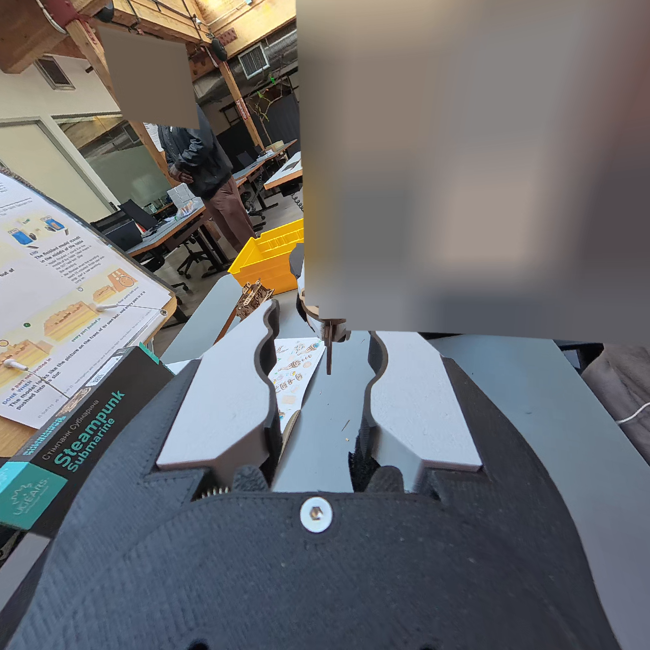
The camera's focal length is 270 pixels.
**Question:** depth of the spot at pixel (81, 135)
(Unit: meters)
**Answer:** The spot at pixel (81, 135) has a depth from the camera of 4.407 m.

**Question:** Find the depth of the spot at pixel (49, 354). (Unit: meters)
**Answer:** Looking through the camera, the spot at pixel (49, 354) is about 0.364 m away.

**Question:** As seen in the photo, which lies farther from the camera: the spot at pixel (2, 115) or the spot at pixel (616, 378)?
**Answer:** Of the pair the spot at pixel (2, 115) and the spot at pixel (616, 378), the one farther out is the spot at pixel (2, 115).

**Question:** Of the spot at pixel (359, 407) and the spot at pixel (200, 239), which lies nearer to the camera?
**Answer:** Comparing how far the spot at pixel (359, 407) and the spot at pixel (200, 239) are from the camera, the nearer is the spot at pixel (359, 407).

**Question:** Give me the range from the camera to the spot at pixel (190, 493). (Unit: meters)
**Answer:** The estimated depth of the spot at pixel (190, 493) from the camera is 0.057 m.

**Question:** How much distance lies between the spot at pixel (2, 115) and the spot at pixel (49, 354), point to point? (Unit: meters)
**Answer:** A straight line from the spot at pixel (2, 115) to the spot at pixel (49, 354) would be 5.417 m long.

